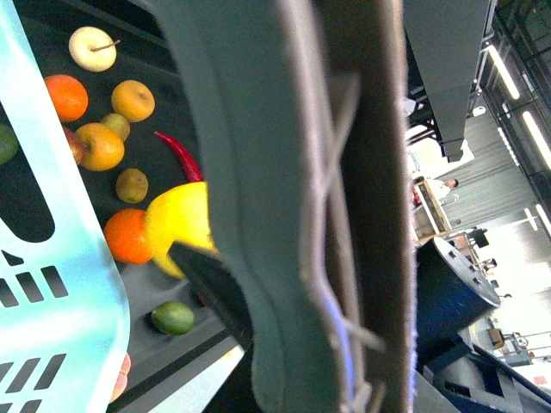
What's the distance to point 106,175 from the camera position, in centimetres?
about 61.3 cm

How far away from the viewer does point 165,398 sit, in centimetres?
about 54.2 cm

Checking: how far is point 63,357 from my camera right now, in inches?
about 8.1 in

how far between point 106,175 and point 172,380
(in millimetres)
about 372 mm

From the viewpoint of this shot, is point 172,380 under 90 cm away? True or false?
true

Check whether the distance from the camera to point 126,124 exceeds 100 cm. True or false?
false

